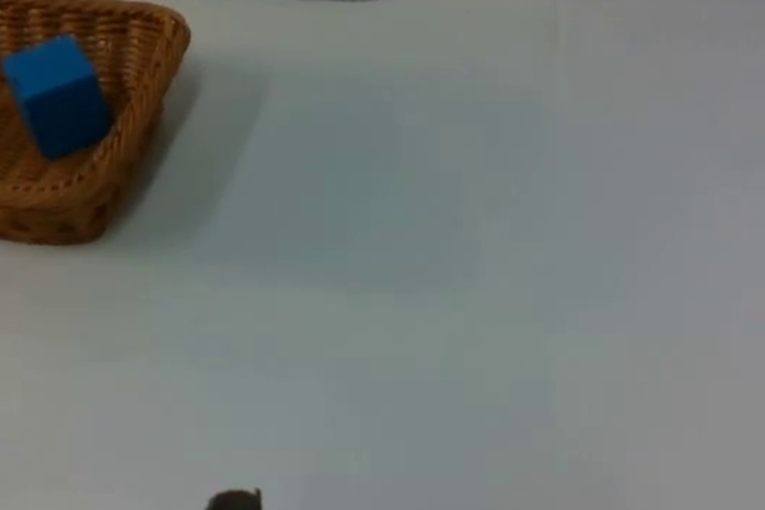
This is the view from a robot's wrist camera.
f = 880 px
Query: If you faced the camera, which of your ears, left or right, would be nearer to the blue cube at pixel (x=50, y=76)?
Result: right
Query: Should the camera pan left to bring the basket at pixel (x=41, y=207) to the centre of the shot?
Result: yes
